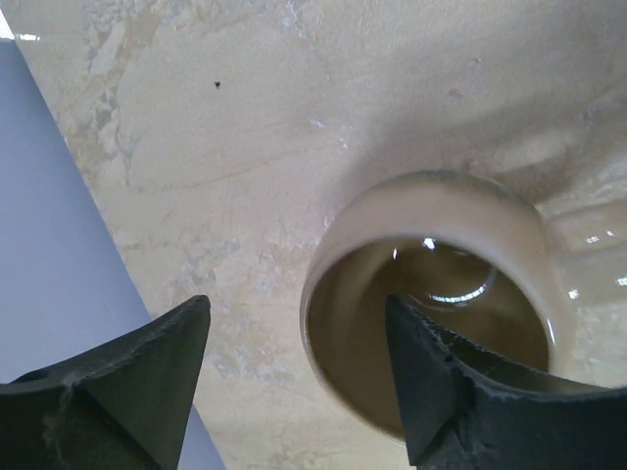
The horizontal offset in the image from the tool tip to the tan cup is 2.1 in right.
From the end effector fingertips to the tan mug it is 2.5 in.
